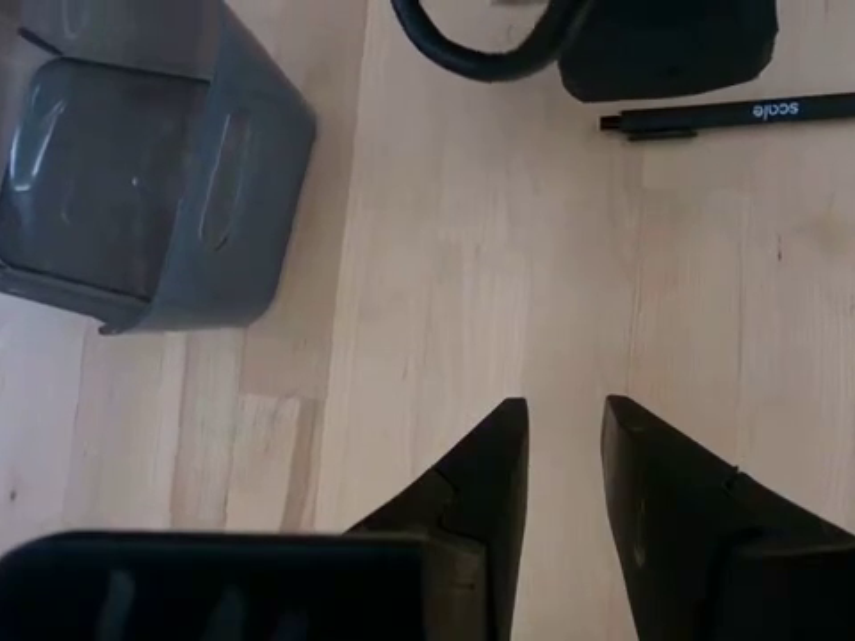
(1) To set a sponge in the same half of the image as the part of the grey bin located at x=127, y=121, should the robot put it in the left or right half?
Solution: Left
(2) If the photo were rotated a quarter turn counterclockwise, would the black pen located at x=674, y=121 end up nearer the bottom or top?
Solution: Top
(3) Reading the photo right to left like a line of Arabic text, do you come to the grey bin located at x=127, y=121 after or before the photo's centre?
Solution: After
